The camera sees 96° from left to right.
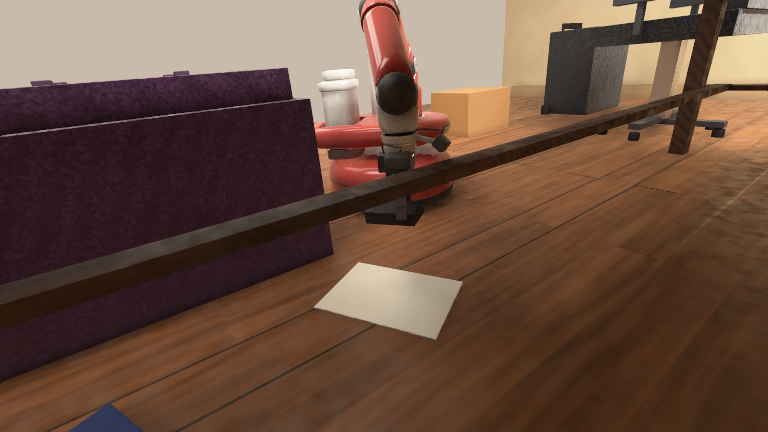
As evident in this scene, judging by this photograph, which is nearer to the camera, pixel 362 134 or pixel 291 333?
pixel 291 333

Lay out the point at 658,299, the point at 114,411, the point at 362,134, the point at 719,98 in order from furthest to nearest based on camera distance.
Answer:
the point at 719,98 > the point at 362,134 > the point at 658,299 > the point at 114,411

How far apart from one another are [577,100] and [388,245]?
8.261 feet

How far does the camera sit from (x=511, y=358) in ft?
1.969

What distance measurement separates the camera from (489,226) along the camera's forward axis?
107.6 cm

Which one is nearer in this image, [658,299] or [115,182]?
[115,182]

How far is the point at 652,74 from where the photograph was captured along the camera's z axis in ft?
10.879

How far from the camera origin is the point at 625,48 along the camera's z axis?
2.824m

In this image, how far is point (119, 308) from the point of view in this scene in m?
0.718

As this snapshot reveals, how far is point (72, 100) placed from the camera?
0.613 m

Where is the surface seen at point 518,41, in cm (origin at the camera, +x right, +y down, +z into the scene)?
(164.5, -213.5, 429.4)

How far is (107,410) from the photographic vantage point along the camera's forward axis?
0.531 m

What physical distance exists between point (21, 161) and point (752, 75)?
429.8cm

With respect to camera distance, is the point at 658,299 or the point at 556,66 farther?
the point at 556,66

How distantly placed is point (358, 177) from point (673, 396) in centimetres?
93.0

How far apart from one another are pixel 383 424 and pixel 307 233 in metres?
0.526

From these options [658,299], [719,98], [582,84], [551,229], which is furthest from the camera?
[719,98]

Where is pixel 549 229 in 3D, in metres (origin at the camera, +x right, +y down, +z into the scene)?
(0.484, 0.039, 1.026)

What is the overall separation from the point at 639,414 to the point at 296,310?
619 millimetres

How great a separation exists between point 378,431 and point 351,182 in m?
0.826

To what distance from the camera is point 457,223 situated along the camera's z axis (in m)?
1.113

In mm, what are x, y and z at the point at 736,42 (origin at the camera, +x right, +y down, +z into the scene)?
(2829, -1393, 2817)

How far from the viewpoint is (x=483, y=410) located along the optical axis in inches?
20.30
